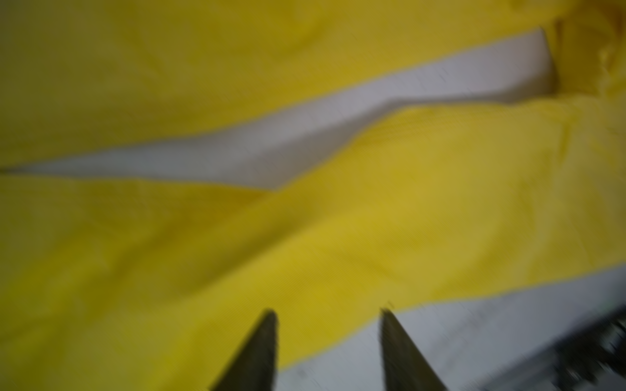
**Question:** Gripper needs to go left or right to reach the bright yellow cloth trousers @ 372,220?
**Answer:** Right

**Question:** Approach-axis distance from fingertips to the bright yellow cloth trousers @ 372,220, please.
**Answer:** 76 millimeters

